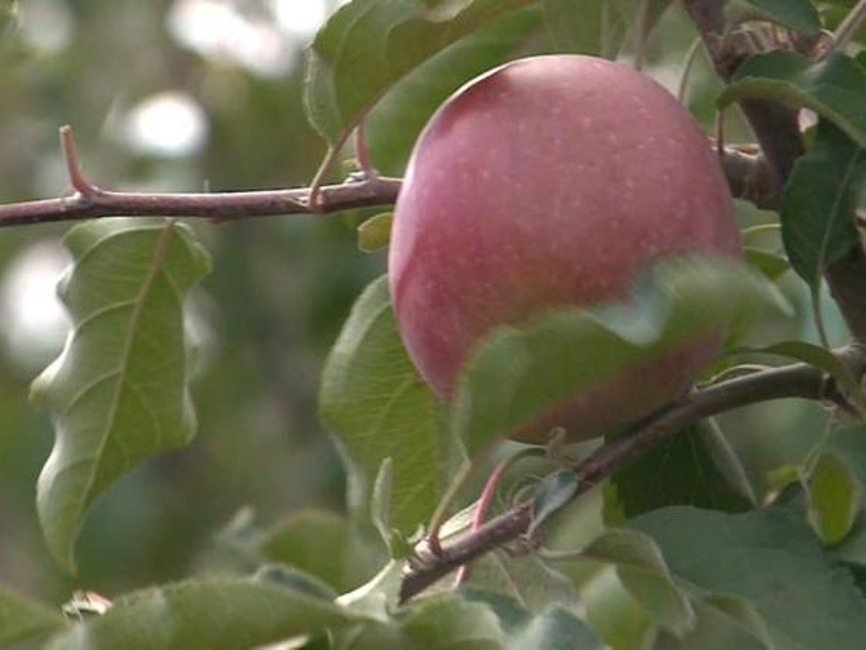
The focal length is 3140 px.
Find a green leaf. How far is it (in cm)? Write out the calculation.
Location: (114, 364)
Edge pixels: (65, 564), (151, 222)
Size in the image = √((151 − 65)² + (564 − 222)²) = 353 px
True size ≈ 8.1 cm
Distance = focal length × true size / size in the image = 3140 × 8.1 / 353 = 72.1 cm
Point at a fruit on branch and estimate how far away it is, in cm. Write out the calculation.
Location: (552, 219)
Edge pixels: (435, 388), (651, 80)
Size in the image = √((651 − 435)² + (388 − 80)²) = 376 px
True size ≈ 7.2 cm
Distance = focal length × true size / size in the image = 3140 × 7.2 / 376 = 60.1 cm
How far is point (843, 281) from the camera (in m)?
0.66
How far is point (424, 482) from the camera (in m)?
0.72
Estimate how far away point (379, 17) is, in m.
0.63
